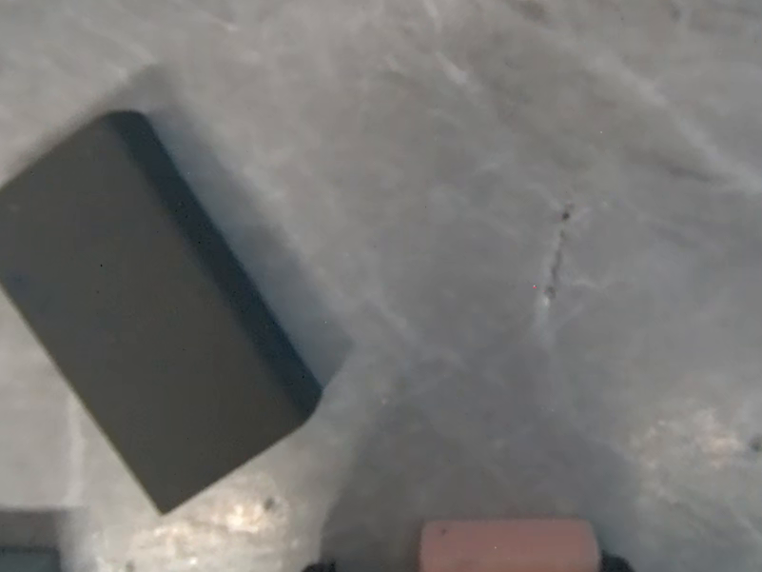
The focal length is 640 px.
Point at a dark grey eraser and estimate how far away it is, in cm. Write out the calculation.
Position in the image: (103, 250)
Edge pixels: (57, 367), (231, 249)
Span in the image = √((231 − 57)² + (367 − 249)²) = 210 px
Real span ≈ 2.6 cm
Distance from the camera = focal length × real span / span in the image = 640 × 2.6 / 210 = 7.9 cm
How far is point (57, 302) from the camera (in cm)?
8.2
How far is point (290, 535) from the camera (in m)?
0.097
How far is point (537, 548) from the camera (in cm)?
9.0
